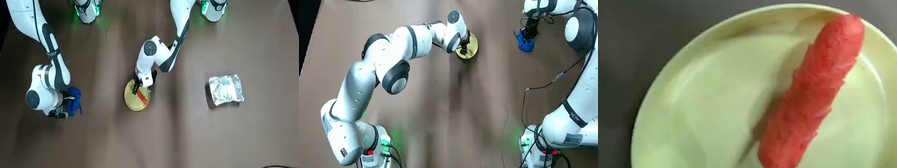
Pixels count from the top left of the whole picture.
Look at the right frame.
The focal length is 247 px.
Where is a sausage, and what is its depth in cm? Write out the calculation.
Position in the image: (815, 94)
Edge pixels: (791, 82), (831, 103)
Size in pixels = sqrt((831 - 791)^2 + (103 - 82)^2) = 45 px
Real size: about 2.3 cm
Depth = focal length * real size / size in pixels = 247 * 2.3 / 45 = 12.6 cm
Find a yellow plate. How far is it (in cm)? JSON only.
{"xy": [697, 135], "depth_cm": 14.5}
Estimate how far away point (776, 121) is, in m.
0.133
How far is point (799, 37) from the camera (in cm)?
14.2
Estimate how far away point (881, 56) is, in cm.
14.4
